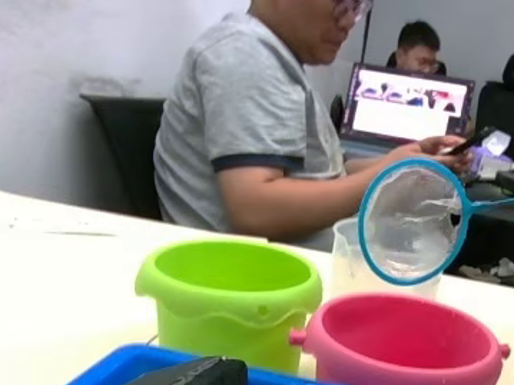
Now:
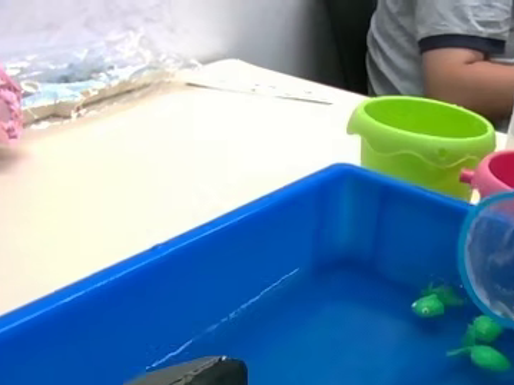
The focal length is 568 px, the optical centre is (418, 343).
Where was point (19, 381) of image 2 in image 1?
out of view
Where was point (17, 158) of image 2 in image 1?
out of view
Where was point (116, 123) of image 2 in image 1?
out of view
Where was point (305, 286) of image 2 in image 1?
out of view
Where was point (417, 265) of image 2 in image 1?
out of view
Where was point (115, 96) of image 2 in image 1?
out of view
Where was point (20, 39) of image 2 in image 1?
out of view
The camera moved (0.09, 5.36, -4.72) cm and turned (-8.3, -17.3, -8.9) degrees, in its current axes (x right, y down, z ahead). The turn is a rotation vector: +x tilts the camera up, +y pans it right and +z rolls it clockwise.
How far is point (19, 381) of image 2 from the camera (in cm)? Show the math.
In image 1: out of view, so can't triangulate
Depth ≈ 20.2 cm
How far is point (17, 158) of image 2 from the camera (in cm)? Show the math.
In image 1: out of view, so can't triangulate
Depth ≈ 47.8 cm
